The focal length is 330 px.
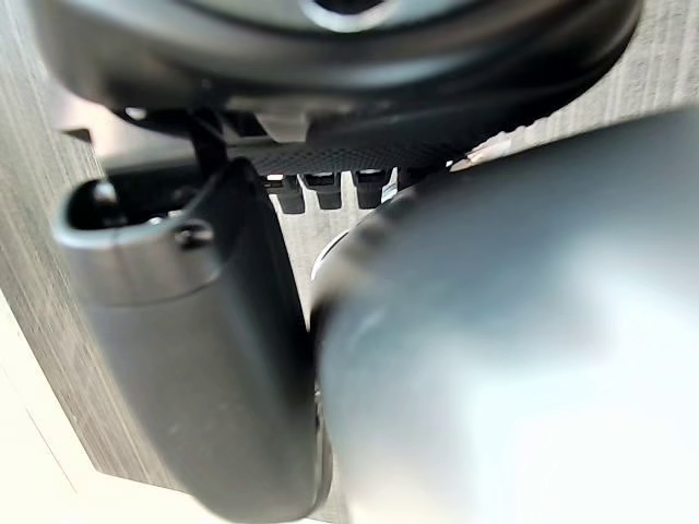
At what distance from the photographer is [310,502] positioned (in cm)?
8.0

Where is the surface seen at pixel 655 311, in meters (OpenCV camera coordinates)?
(0.034, 0.005, 0.038)

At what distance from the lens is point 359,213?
0.67 metres

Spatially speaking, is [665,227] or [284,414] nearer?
[665,227]

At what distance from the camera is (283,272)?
0.213ft

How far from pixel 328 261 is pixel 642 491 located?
6.6 cm

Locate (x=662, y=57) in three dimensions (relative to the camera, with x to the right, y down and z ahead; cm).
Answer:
(42.7, -29.4, 45.1)

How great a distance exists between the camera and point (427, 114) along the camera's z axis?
5.9 cm

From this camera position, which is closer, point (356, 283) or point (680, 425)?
point (680, 425)

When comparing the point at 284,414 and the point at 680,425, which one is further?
the point at 284,414

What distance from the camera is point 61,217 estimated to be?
0.05 meters

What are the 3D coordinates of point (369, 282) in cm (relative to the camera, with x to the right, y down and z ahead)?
(0.2, 0.3, 6.2)

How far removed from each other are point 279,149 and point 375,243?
0.090 ft

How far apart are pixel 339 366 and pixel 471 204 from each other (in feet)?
0.13

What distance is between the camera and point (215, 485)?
67 mm

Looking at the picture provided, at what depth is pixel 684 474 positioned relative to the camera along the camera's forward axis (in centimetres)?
4.0

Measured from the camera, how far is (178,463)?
0.06 m

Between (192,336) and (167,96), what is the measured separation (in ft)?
0.12

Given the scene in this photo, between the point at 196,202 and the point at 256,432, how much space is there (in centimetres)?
4.4

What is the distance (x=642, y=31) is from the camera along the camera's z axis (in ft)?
1.47

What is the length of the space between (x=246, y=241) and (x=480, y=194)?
0.04m
